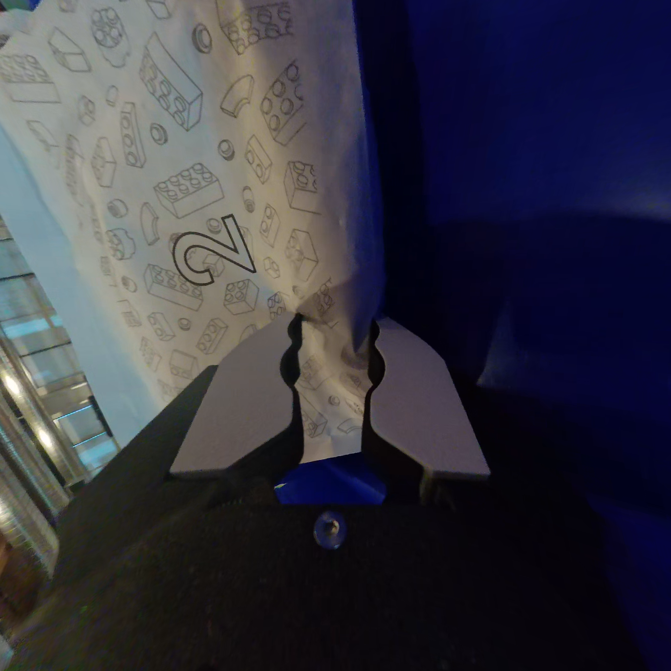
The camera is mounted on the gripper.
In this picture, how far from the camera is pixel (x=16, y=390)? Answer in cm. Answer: Around 483.8 centimeters.
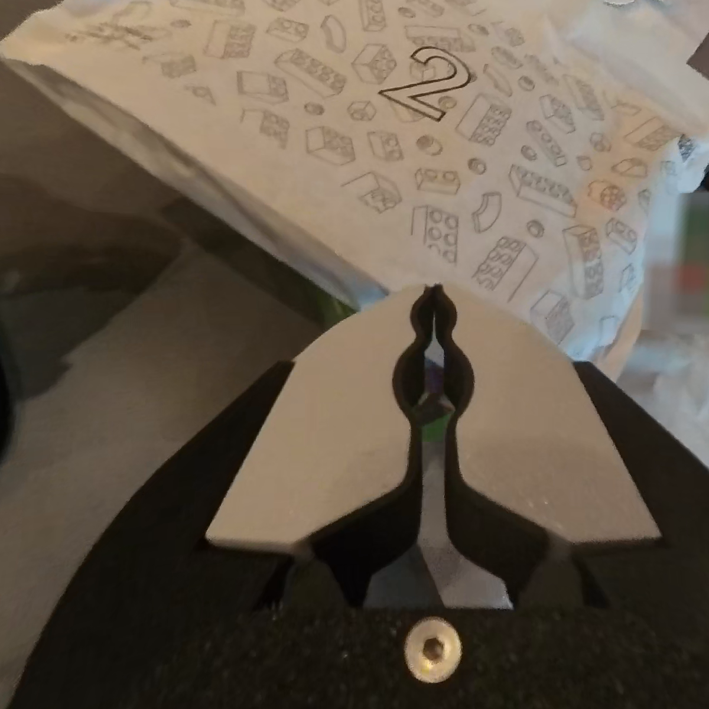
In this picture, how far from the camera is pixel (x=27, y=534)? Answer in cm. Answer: Around 24.9 centimeters.
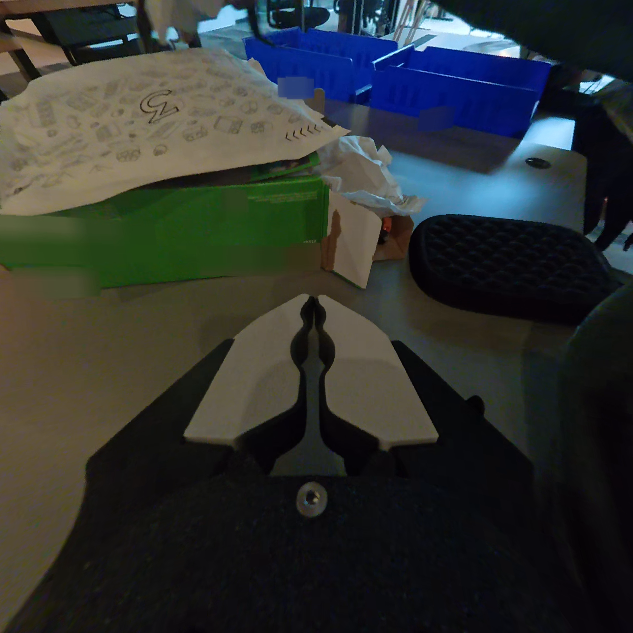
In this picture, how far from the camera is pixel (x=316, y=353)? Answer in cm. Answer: Around 21.4 centimeters.
